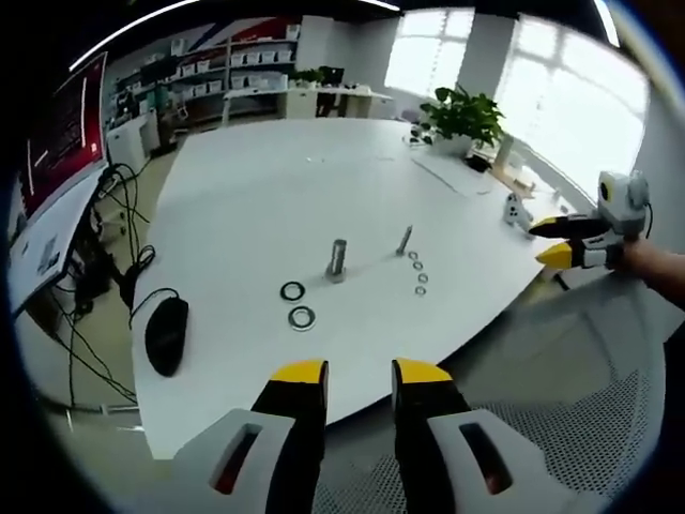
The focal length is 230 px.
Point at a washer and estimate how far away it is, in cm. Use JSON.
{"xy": [301, 327], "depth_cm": 27.9}
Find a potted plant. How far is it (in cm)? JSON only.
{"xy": [455, 122], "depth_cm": 80.8}
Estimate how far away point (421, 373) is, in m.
0.09
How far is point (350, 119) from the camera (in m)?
1.09
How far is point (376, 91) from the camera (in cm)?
351.7
